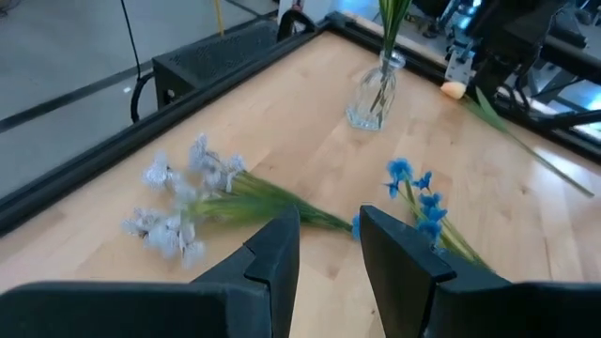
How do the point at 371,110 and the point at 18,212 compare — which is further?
the point at 371,110

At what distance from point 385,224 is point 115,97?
193.0 centimetres

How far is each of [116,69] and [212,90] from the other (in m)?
1.763

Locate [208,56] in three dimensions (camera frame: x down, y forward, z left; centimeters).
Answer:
(-38.7, 101.8, 31.6)

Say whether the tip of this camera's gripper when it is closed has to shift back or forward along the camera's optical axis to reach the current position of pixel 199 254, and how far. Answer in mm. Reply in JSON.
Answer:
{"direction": "forward", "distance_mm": 149}

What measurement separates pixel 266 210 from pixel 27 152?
1513 mm

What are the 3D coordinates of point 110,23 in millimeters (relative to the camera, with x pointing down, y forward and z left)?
(-1037, 2106, 1350)

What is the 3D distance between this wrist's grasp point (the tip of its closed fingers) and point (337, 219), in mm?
236

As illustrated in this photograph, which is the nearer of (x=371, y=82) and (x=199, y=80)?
(x=371, y=82)

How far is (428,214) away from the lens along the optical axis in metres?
0.357

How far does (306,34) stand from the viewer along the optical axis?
0.641 metres

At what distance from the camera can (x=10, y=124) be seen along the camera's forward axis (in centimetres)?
136.7

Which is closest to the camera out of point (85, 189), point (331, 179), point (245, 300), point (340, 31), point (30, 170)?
point (245, 300)

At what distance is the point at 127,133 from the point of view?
1.115 ft

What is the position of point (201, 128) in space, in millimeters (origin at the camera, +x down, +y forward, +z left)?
(-58, 401, 134)

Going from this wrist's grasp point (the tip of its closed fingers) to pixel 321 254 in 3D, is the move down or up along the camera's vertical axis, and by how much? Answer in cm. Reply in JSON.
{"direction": "down", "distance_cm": 6.9}

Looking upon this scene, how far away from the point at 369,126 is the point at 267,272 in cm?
45.2

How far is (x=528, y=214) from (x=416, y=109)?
0.830ft

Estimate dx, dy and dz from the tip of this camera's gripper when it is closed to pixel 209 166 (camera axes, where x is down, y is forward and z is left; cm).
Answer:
(-2.5, 20.5, 10.6)

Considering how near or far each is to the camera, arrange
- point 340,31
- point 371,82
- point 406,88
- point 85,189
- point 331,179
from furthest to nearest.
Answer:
point 340,31, point 406,88, point 371,82, point 331,179, point 85,189

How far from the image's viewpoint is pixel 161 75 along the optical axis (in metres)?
0.967

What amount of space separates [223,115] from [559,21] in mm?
1216

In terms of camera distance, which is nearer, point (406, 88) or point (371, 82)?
point (371, 82)

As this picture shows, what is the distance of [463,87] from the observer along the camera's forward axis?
2.091ft

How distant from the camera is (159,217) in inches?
11.50

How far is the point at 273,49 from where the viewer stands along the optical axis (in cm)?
55.8

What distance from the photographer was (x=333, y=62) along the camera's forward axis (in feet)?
2.015
